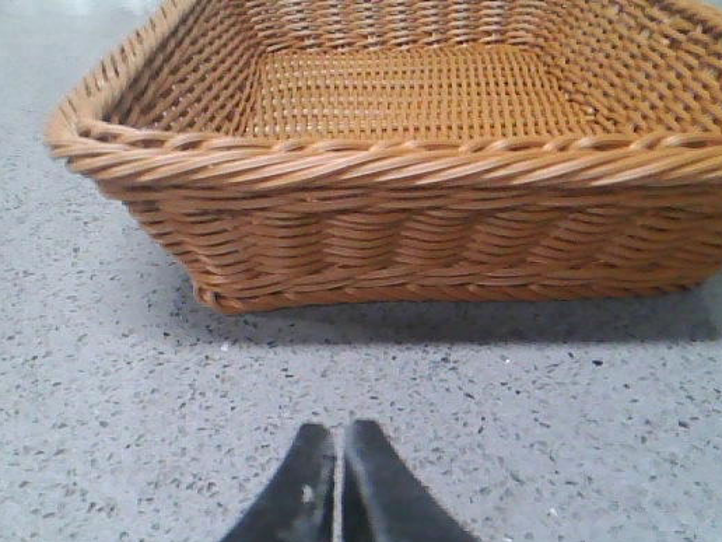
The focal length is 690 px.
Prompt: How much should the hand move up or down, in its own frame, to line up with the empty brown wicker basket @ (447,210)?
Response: The gripper's vertical error to the empty brown wicker basket @ (447,210), expressed in its own frame, is 0.031m up.

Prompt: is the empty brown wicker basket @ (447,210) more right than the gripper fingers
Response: Yep.

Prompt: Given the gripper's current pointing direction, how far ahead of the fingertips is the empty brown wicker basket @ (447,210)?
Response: Ignoring sideways offset, the empty brown wicker basket @ (447,210) is ahead of the fingertips along the tool axis by 0.087m.

